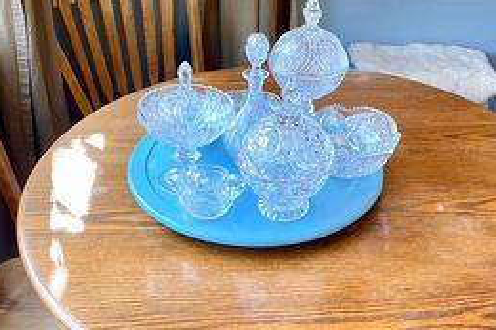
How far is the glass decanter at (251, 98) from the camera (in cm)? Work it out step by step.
Edges: (269, 41), (236, 163)
Actual size ≈ 24.1 cm
Size in pixels = √((269 − 236)² + (163 − 41)²) = 126 px
Focal length ≈ 720 px
Distance from the camera = focal length × actual size ÷ size in pixels = 720 × 24.1 ÷ 126 = 137.7 cm
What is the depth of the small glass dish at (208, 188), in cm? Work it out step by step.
Edges: (163, 184), (243, 184)
Actual size ≈ 13.9 cm
Size in pixels = 243 − 163 = 80 px
Distance from the camera = focal length × actual size ÷ size in pixels = 720 × 13.9 ÷ 80 = 125.1 cm
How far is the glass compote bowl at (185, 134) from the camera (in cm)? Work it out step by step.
Edges: (178, 66), (229, 209)
Actual size ≈ 27.5 cm
Size in pixels = √((229 − 178)² + (209 − 66)²) = 152 px
Distance from the camera = focal length × actual size ÷ size in pixels = 720 × 27.5 ÷ 152 = 130.3 cm
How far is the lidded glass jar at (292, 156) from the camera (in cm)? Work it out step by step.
Edges: (286, 90), (286, 221)
Actual size ≈ 21.8 cm
Size in pixels = 221 − 90 = 131 px
Distance from the camera = focal length × actual size ÷ size in pixels = 720 × 21.8 ÷ 131 = 119.8 cm
